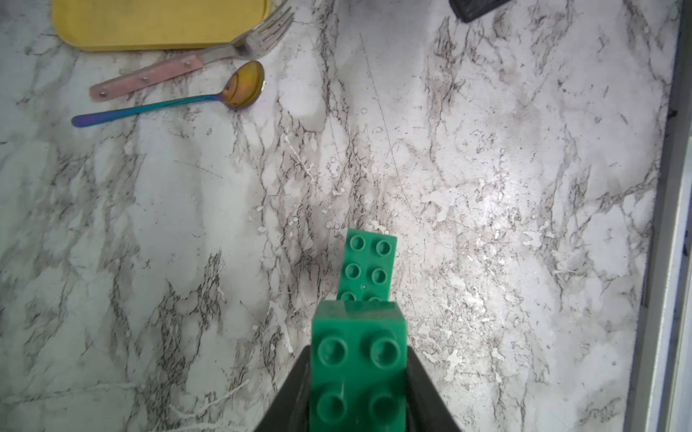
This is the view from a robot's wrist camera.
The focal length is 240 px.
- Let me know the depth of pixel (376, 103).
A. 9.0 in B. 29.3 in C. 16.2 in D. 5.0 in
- A
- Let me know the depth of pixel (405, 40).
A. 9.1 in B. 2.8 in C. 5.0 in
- A
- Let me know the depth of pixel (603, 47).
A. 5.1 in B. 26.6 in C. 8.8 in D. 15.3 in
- C
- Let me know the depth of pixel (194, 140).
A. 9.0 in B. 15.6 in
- A
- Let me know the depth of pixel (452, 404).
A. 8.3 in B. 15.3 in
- A
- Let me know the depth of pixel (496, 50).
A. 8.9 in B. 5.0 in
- A
